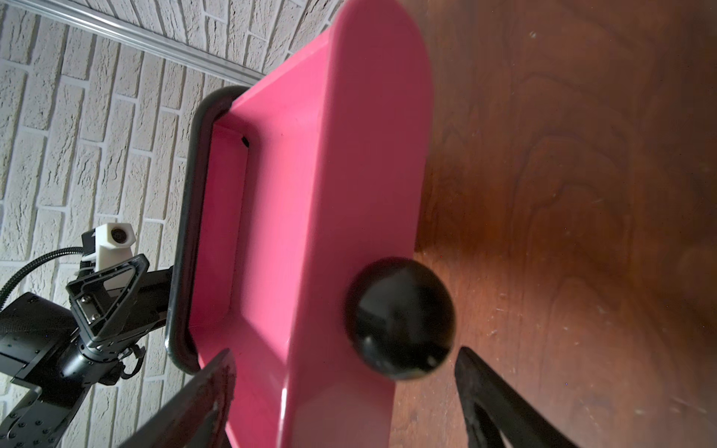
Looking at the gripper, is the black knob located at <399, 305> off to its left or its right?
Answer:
right
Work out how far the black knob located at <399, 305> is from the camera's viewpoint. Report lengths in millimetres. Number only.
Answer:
59
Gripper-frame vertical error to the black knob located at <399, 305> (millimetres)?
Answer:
45 up
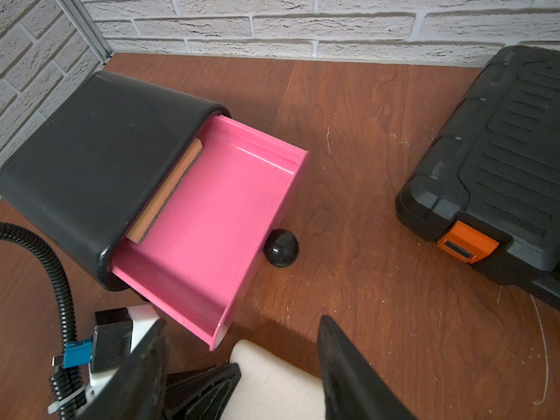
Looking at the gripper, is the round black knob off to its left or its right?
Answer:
right
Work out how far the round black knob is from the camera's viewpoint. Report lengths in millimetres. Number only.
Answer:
239
